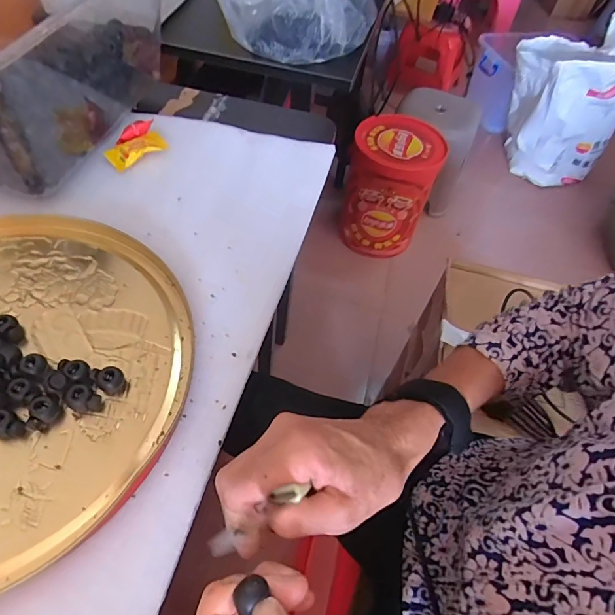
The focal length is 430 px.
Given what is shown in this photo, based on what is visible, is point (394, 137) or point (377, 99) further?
point (377, 99)

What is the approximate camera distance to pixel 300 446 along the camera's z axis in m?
0.240

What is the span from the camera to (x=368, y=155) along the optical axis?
1.213m

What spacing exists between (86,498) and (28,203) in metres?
0.289

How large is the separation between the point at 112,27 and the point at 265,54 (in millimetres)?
259

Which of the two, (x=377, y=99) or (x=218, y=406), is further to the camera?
(x=377, y=99)

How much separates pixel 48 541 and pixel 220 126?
0.421 meters

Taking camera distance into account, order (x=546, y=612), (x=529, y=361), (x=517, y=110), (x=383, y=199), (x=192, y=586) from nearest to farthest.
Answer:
(x=546, y=612) < (x=529, y=361) < (x=192, y=586) < (x=383, y=199) < (x=517, y=110)

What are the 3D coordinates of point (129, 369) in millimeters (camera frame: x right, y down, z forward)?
(-131, 46, 311)

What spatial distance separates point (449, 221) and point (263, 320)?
5.081 feet

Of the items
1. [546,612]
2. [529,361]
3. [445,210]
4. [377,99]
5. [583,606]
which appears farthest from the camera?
[377,99]

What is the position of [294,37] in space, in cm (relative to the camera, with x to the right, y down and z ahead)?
(-2.0, -36.9, 60.1)

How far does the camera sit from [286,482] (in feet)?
0.773

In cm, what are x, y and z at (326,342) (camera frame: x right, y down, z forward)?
(5.3, 10.2, 125.4)

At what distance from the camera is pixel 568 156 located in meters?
1.783

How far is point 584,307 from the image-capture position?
339mm

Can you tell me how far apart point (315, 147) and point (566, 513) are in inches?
15.32

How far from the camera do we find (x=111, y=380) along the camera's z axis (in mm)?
294

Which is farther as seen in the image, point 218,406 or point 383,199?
point 383,199

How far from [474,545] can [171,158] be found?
43.9 cm

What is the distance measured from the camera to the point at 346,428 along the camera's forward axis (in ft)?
0.887

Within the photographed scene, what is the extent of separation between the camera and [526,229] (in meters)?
1.913

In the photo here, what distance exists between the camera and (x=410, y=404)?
308 mm
